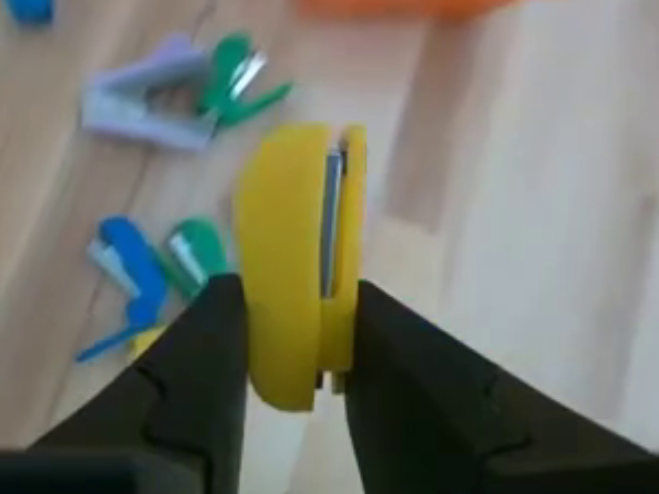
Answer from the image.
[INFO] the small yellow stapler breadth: 1.6cm.
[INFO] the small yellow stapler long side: 3.8cm.
